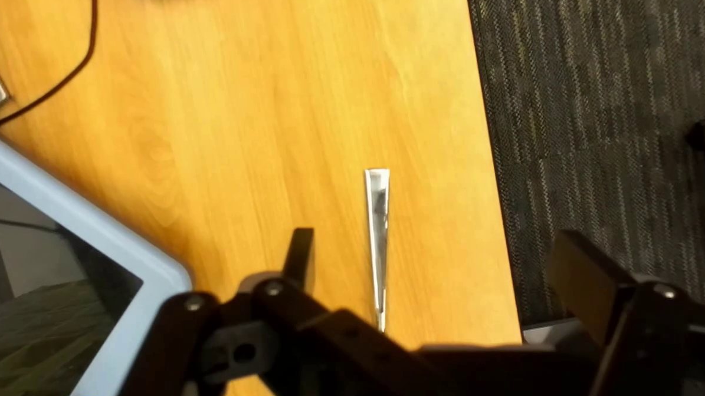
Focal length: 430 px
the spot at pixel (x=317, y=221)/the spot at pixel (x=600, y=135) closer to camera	the spot at pixel (x=317, y=221)
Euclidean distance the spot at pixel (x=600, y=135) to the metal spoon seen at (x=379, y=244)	93.5 cm
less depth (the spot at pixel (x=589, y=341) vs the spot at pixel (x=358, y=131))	the spot at pixel (x=358, y=131)
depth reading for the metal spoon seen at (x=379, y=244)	32.2 cm
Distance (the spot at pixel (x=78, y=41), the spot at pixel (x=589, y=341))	108.0 cm
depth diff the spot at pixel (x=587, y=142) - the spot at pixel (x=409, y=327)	71.2 cm
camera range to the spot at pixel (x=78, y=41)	30.9 cm
